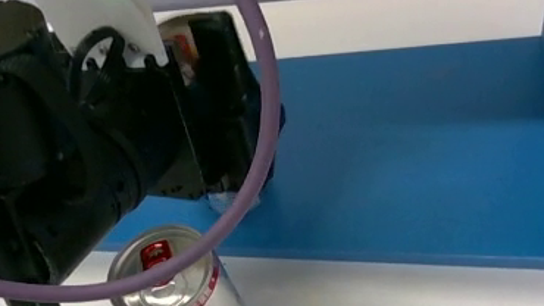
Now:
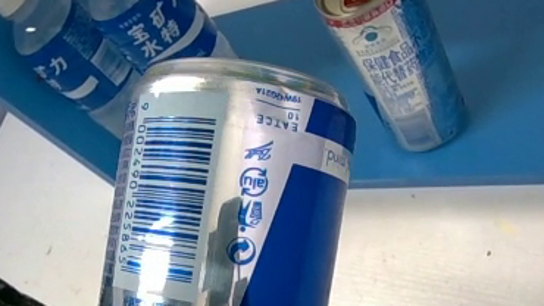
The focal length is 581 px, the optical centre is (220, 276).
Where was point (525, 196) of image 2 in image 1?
[319, 272]
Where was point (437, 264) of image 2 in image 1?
out of view
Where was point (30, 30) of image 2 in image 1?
out of view
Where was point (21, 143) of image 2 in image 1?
out of view
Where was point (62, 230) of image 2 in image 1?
out of view
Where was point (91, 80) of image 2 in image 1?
out of view
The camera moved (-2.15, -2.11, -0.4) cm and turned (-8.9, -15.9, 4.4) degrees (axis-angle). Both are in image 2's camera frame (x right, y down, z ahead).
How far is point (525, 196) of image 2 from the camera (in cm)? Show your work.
Same point in image 1: (319, 272)
Lens distortion: small
With the camera's turn undone = (319, 272) rotated by (8.9, 15.9, -4.4) degrees = (497, 161)
Disparity in y = 161 − 196 = -35 px
Pixels from centre = 161 − 276 = -115 px
Depth = (focal length × move down − pixels from centre × move ahead) / disparity = (581 × (-2.11) − (-115) × (-0.4)) / (-35) = (-1225.91 − 46) / (-35) = -1271.91 / (-35) = 36.3 cm
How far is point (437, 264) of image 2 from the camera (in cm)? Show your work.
Same point in image 1: out of view, so can't triangulate
Depth ≈ 37.5 cm
